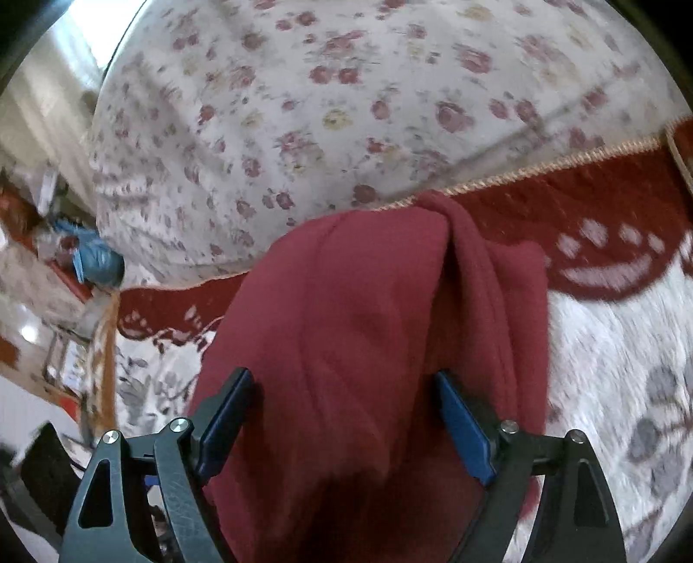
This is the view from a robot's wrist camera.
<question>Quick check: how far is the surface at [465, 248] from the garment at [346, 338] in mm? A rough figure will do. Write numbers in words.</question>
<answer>Seventy-six millimetres.</answer>
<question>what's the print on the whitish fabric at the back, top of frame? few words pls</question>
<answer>small reddish-pink flowers</answer>
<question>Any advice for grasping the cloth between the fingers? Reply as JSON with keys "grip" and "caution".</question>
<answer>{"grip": "close both fingers on the raised fold and lift slowly", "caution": "avoid pinching the bedding-like fabric underneath"}</answer>
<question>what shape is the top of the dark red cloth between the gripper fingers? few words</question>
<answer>rounded, folded-over hump</answer>
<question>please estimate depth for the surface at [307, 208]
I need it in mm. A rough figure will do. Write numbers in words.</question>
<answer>Two hundred eighty-two millimetres.</answer>
